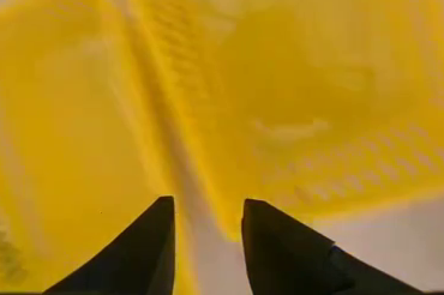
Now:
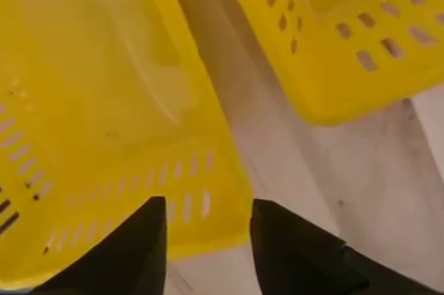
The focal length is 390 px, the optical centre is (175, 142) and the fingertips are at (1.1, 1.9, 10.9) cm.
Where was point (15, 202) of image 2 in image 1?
[20, 254]
